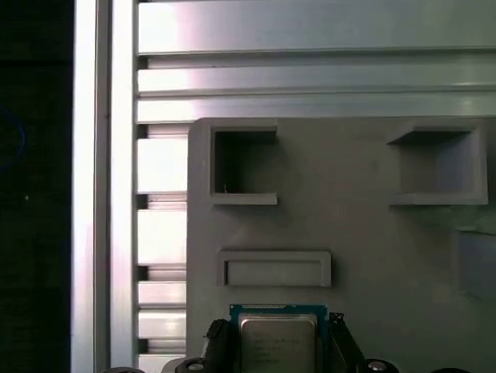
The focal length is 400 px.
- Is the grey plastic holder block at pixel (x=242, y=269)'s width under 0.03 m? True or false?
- True.
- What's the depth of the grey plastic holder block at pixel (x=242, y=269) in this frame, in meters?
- 0.206 m.
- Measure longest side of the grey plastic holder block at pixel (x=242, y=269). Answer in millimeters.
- 56 mm.
